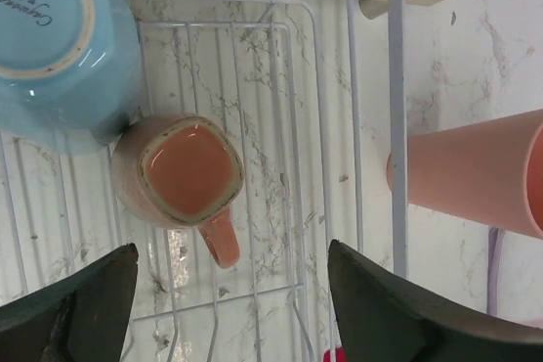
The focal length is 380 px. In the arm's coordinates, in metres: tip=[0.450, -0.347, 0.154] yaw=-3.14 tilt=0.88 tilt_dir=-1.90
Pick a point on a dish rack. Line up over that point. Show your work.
Dish rack: pixel (225, 346)
Going straight down, the gripper lands at: (201, 239)
Error right in the picture ≈ 0.048 m
Error up in the picture ≈ -0.102 m
Picture right, in the arm's axes = (cos(yaw), sin(yaw)) = (cos(-3.14), sin(-3.14)) = (-1.000, -0.002)
Picture up, in the arm's axes = (-sin(yaw), cos(yaw)) = (0.002, -1.000)
Move = error right × picture right + error up × picture up = 0.048 × (-1.000, -0.002) + (-0.102) × (0.002, -1.000) = (-0.048, 0.102) m
Goal = tip + move = (0.450, -0.347) + (-0.048, 0.102) = (0.402, -0.245) m
Length of the move = √((-0.048)² + 0.102²) = 0.113 m
Lined up to begin with (within 0.02 m)? 0.113 ≥ 0.02, so no
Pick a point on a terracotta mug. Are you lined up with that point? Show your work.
Terracotta mug: pixel (177, 169)
Going straight down, the gripper lands at: (201, 239)
Error right in the picture ≈ -0.016 m
Error up in the picture ≈ 0.033 m
Picture right, in the arm's axes = (cos(yaw), sin(yaw)) = (cos(-3.14), sin(-3.14)) = (-1.000, -0.002)
Picture up, in the arm's axes = (-sin(yaw), cos(yaw)) = (0.002, -1.000)
Move = error right × picture right + error up × picture up = -0.016 × (-1.000, -0.002) + 0.033 × (0.002, -1.000) = (0.016, -0.033) m
Goal = tip + move = (0.450, -0.347) + (0.016, -0.033) = (0.466, -0.380) m
Length of the move = √(0.016² + (-0.033)²) = 0.037 m
Lined up (within 0.02 m)? 0.037 ≥ 0.02, so no
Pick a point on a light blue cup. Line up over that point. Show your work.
Light blue cup: pixel (33, 47)
Going straight down, the gripper lands at: (201, 239)
Error right in the picture ≈ -0.068 m
Error up in the picture ≈ 0.072 m
Picture right, in the arm's axes = (cos(yaw), sin(yaw)) = (cos(-3.14), sin(-3.14)) = (-1.000, -0.002)
Picture up, in the arm's axes = (-sin(yaw), cos(yaw)) = (0.002, -1.000)
Move = error right × picture right + error up × picture up = -0.068 × (-1.000, -0.002) + 0.072 × (0.002, -1.000) = (0.068, -0.072) m
Goal = tip + move = (0.450, -0.347) + (0.068, -0.072) = (0.518, -0.419) m
Length of the move = √(0.068² + (-0.072)²) = 0.099 m
Lined up to begin with (within 0.02 m)? 0.099 ≥ 0.02, so no
